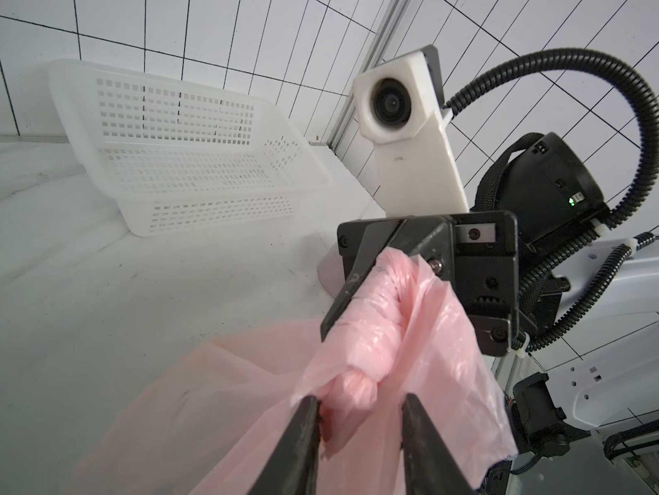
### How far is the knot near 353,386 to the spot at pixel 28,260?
Around 41.7 cm, point to point.

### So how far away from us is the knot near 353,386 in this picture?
8.2 cm from the camera.

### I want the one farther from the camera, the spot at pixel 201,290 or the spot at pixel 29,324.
The spot at pixel 201,290 is further away.

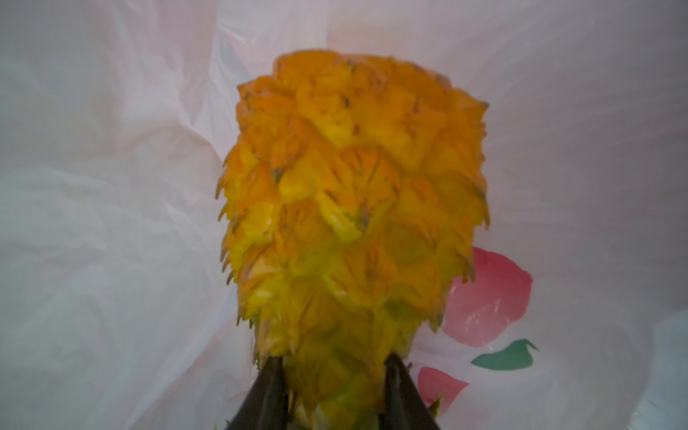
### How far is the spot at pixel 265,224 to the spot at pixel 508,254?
Around 15.4 cm, point to point.

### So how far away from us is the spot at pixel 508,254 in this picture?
15.2 cm from the camera.

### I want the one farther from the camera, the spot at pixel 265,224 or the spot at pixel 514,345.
The spot at pixel 514,345 is further away.

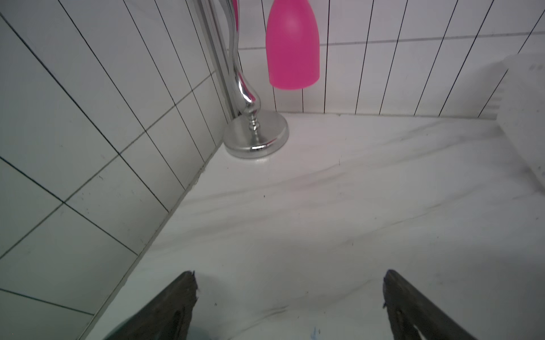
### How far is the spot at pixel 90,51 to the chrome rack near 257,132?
Around 26.5 cm, point to point.

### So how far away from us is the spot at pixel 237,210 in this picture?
30.4 cm from the camera.

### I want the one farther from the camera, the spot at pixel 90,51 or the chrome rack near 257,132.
The chrome rack near 257,132 is further away.

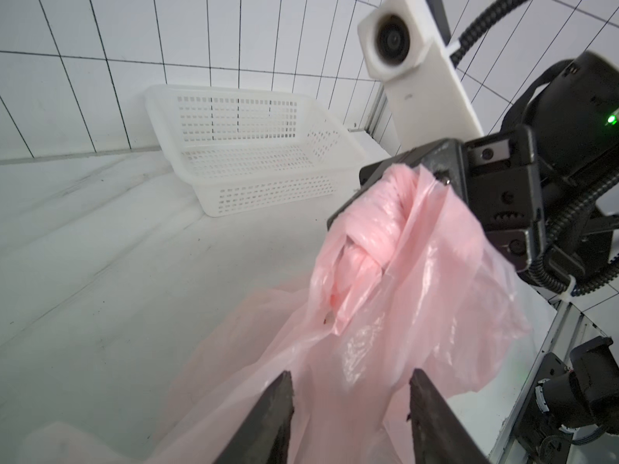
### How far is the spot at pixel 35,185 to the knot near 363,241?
Around 52.8 cm, point to point.

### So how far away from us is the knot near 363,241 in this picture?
8.8 cm from the camera.

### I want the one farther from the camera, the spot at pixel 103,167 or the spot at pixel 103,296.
The spot at pixel 103,167 is further away.

